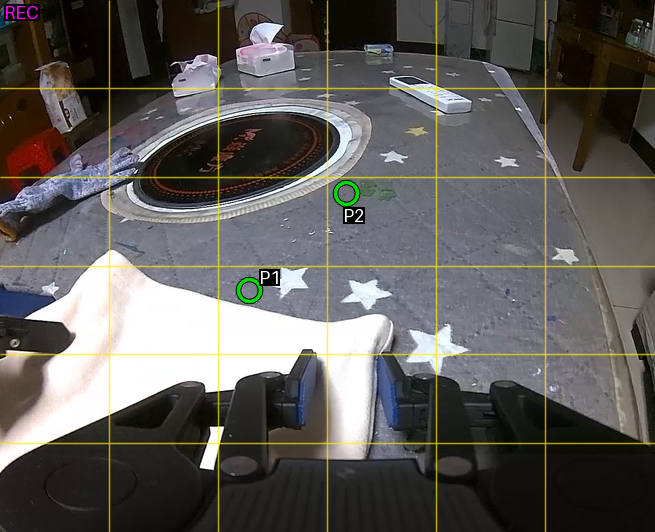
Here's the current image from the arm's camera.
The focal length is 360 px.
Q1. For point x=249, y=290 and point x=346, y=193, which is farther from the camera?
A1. Point x=346, y=193, I'd say.

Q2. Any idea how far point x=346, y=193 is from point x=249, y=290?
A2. Best guess: 5 in.

